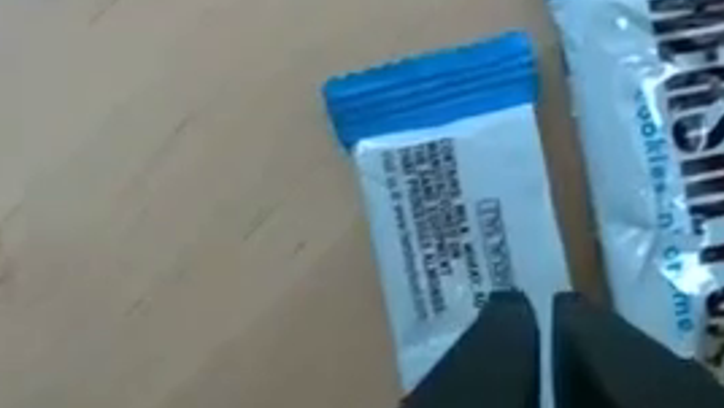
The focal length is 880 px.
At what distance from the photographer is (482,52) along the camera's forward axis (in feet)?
0.448

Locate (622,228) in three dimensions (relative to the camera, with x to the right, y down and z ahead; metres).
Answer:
(0.041, 0.004, 0.134)

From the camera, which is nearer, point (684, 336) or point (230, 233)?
point (684, 336)

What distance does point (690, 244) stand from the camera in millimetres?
131

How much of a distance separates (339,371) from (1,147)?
0.074m

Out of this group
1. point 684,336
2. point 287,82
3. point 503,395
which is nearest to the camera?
point 503,395

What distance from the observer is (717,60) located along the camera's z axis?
5.09 inches

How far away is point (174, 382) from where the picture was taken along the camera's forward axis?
0.158 metres

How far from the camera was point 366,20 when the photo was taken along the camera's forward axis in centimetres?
15.0

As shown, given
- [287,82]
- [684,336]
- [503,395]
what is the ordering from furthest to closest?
[287,82], [684,336], [503,395]

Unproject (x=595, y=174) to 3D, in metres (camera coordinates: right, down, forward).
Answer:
(0.037, -0.005, 0.135)

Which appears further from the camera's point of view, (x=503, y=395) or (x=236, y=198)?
(x=236, y=198)

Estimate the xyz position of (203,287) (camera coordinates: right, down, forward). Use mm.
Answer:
(-27, 14, 156)

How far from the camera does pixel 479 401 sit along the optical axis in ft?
0.246

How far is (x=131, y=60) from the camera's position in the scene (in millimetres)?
160

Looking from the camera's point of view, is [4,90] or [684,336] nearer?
[684,336]

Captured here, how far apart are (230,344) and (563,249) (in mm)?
59

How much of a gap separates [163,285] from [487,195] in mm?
60

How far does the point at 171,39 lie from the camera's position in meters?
0.158

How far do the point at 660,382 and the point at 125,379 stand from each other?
0.354 ft

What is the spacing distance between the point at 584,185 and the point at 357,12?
0.159ft

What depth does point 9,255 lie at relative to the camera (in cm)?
16.5

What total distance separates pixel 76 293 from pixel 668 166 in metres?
0.104
